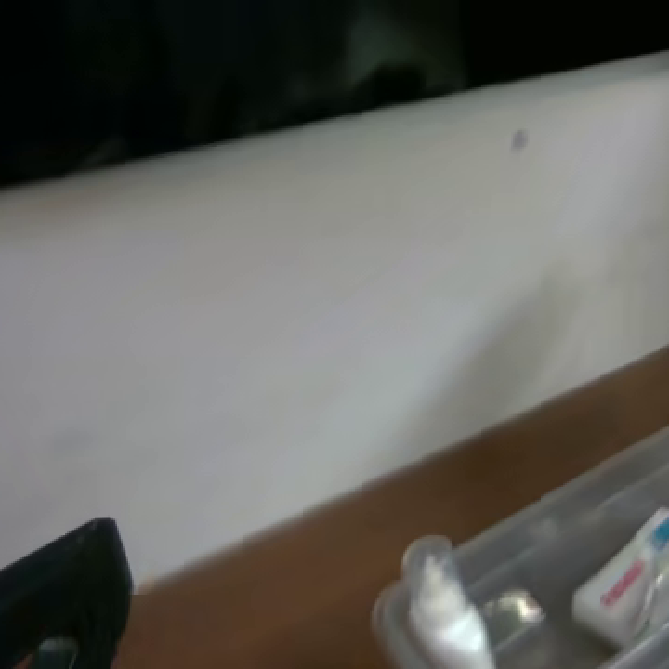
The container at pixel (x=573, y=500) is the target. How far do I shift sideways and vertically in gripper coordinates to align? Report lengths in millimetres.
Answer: right: 114 millimetres, down: 241 millimetres
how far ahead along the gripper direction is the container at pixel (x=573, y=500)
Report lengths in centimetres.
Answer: 28.5 centimetres
